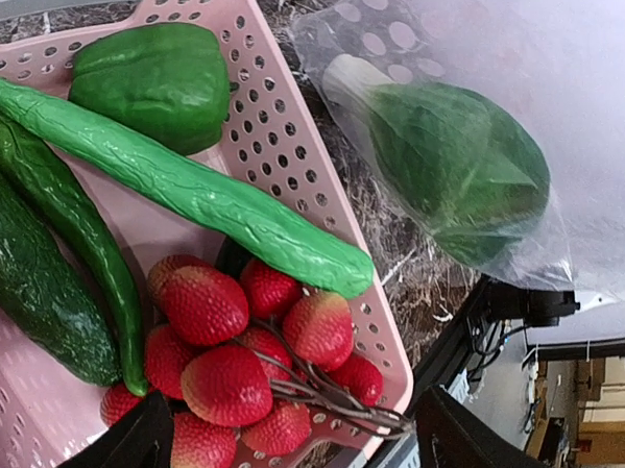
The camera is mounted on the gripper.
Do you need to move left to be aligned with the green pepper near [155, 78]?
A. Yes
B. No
A

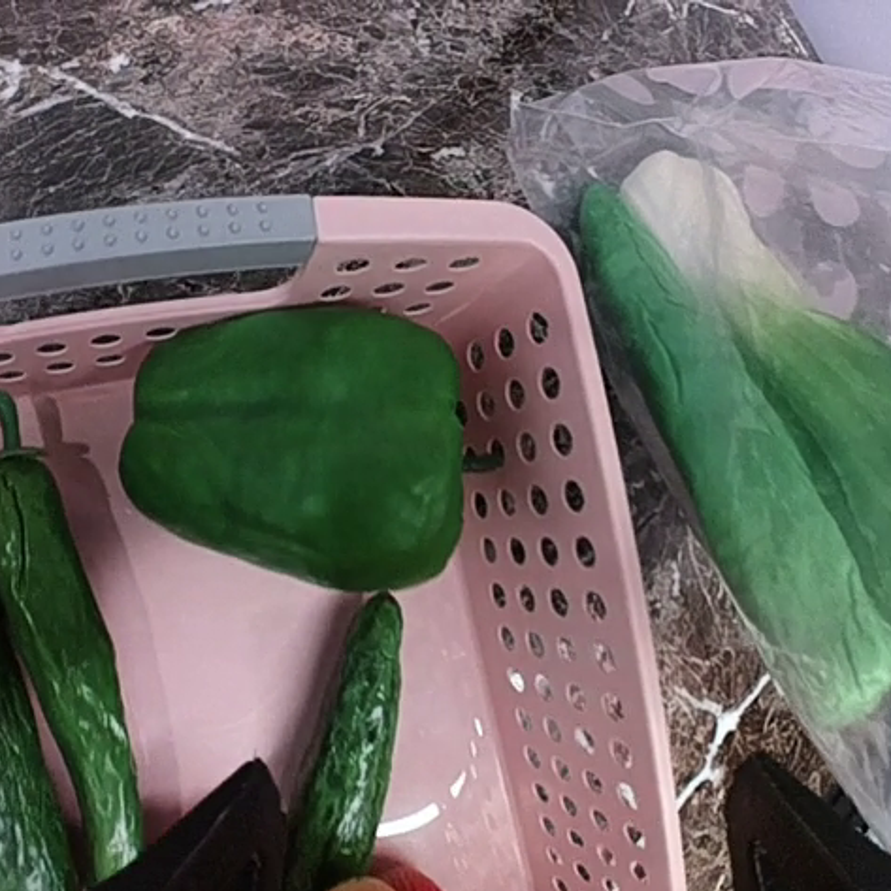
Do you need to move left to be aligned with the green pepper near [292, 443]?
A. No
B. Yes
B

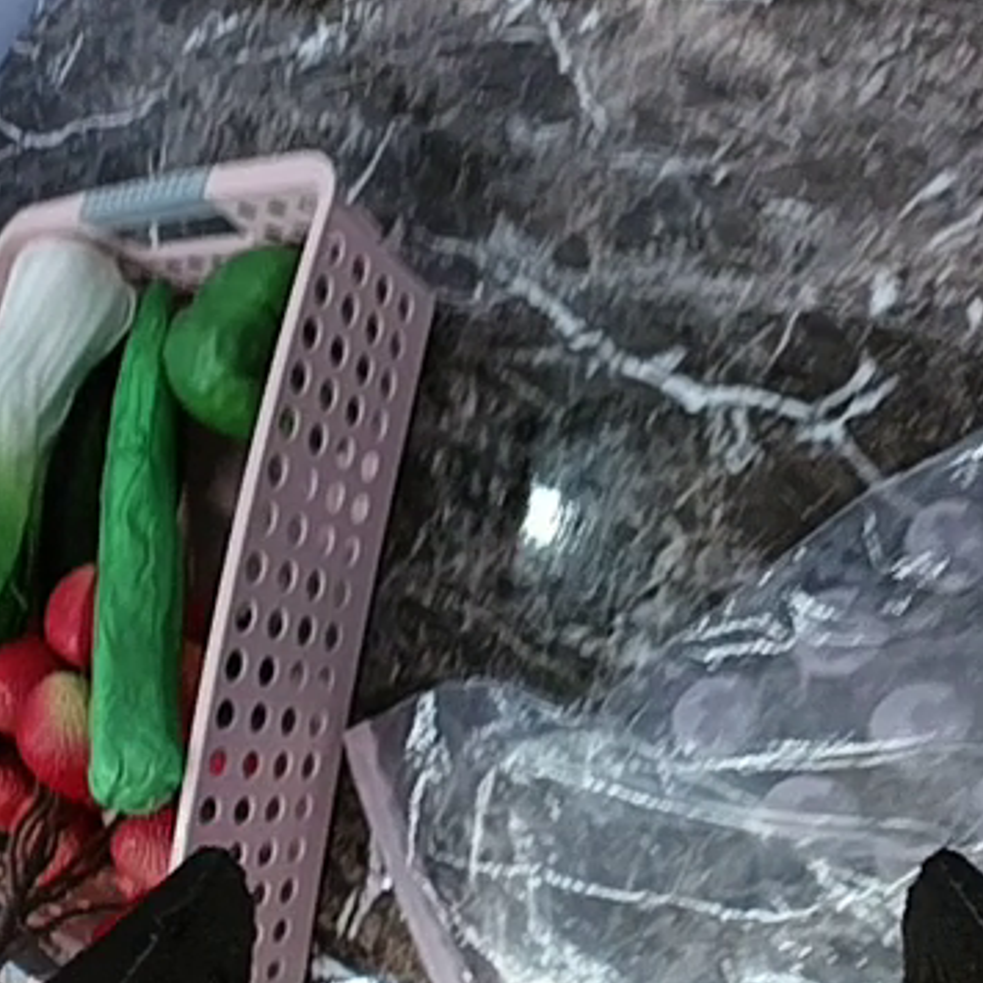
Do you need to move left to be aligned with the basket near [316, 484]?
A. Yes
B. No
A

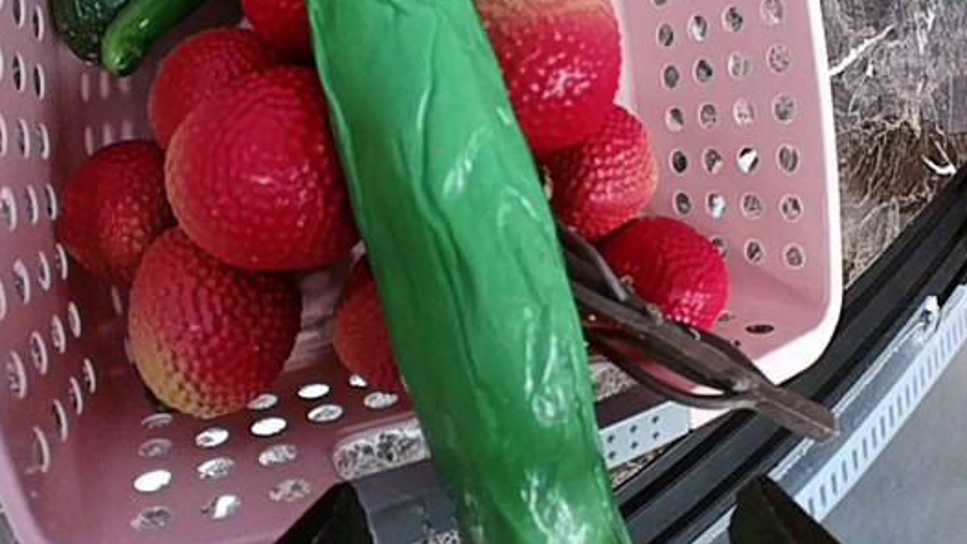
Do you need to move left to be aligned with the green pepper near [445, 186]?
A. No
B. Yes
B

